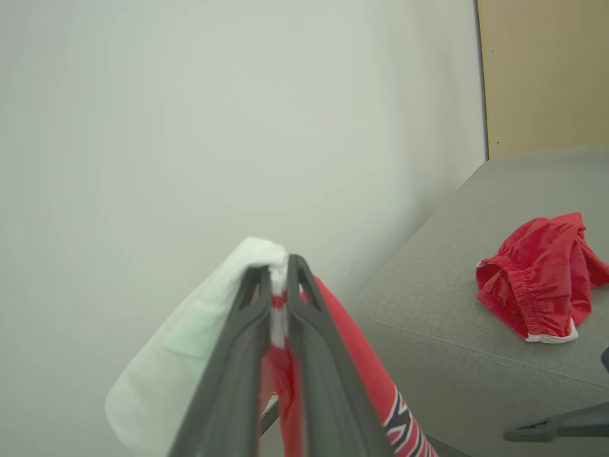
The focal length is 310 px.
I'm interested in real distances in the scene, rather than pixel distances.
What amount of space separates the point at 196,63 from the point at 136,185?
11.46 inches

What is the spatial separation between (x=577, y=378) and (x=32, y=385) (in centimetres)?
86.0

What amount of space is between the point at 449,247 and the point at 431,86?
3.098 ft

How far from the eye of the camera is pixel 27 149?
462 millimetres

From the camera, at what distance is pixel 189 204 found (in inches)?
26.04

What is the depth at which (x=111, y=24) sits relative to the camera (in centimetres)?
52.9

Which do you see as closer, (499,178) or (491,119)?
(499,178)

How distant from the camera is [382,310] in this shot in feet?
2.134

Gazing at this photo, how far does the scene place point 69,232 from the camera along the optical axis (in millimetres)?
511

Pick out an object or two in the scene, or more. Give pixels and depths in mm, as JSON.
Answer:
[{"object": "white hem", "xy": [552, 339], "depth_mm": 441}]

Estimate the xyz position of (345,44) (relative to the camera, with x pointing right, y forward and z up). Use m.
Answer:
(0.125, 0.959, 0.562)

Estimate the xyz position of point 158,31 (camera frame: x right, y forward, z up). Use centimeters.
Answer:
(-28.6, 58.6, 38.8)

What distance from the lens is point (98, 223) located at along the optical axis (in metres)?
0.543

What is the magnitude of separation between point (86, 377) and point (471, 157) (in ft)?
6.374

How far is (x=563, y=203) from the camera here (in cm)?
79.2

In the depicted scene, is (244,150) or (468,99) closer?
(244,150)

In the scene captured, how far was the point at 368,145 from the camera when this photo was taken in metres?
1.090

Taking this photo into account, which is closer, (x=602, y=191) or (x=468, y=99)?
(x=602, y=191)
